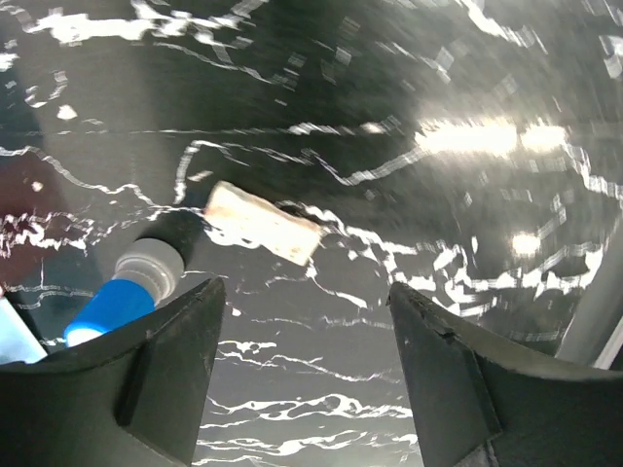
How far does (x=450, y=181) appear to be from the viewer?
0.574ft

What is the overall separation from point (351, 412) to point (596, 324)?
0.17 meters

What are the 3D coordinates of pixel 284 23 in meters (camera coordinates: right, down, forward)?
(-0.011, -0.082, 0.145)

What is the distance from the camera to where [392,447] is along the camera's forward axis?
30.5cm

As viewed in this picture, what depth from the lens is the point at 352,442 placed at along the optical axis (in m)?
0.31

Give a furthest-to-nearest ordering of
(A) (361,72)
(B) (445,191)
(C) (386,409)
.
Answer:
(C) (386,409), (B) (445,191), (A) (361,72)

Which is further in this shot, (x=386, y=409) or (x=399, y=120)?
(x=386, y=409)

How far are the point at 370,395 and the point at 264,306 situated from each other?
0.351 ft

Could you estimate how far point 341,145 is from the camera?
17.0cm

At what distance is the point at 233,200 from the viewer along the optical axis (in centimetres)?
17.9

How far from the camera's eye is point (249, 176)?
182 mm

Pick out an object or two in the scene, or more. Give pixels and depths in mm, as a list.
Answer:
- tabletop (438, 78): 151 mm
- blurred pale block (263, 224): 184 mm
- blue cylinder (125, 289): 176 mm

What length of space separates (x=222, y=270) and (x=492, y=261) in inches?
5.77

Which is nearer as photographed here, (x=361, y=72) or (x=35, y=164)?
(x=361, y=72)

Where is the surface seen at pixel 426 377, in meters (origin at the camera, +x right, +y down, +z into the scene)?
(0.031, 0.038, 0.104)

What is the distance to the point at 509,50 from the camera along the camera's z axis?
0.471 feet

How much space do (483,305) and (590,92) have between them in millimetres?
117

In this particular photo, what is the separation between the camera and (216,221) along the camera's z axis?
0.18 metres
